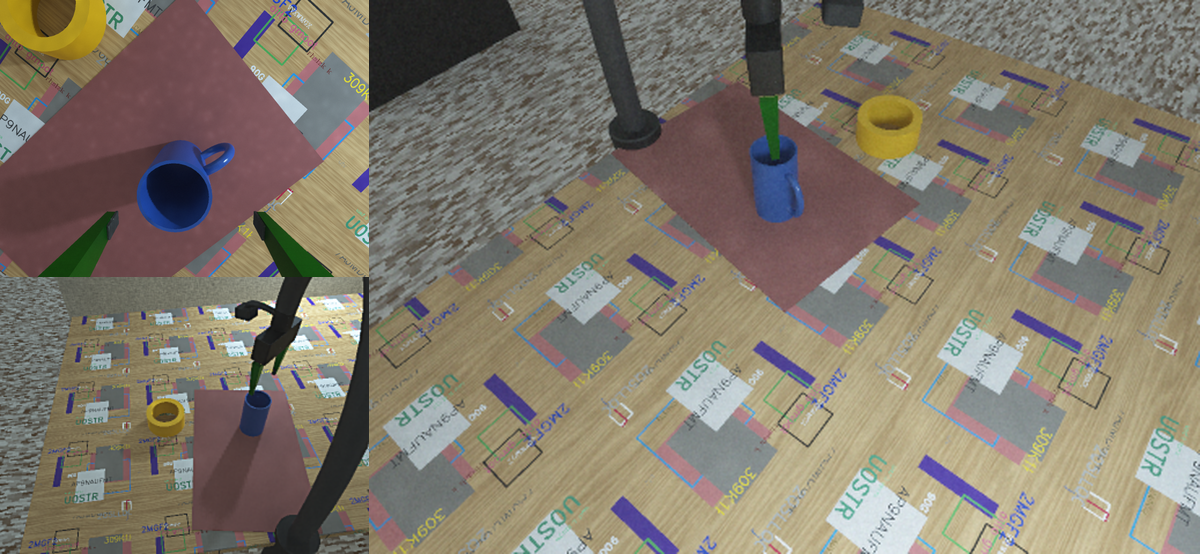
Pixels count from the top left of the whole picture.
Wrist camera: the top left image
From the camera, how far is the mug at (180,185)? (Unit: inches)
12.4
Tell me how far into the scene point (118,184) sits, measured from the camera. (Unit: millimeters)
321
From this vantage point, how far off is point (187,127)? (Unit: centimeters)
30.6
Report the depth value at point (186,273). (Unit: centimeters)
34.0
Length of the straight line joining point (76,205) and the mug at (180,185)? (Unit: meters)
0.154
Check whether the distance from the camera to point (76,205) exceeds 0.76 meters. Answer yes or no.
No
